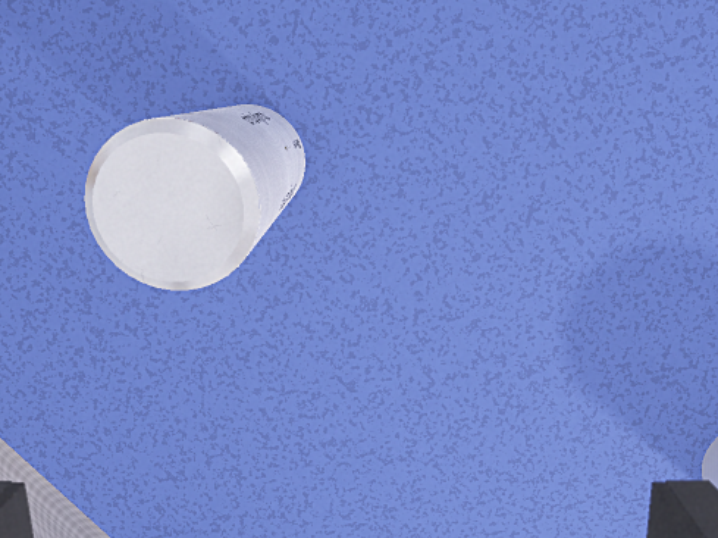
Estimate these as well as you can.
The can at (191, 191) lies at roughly 19.9 cm from the camera.
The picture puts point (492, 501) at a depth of 37.8 cm.
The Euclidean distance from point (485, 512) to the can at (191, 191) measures 27.2 cm.
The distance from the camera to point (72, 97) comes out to 32.5 cm.
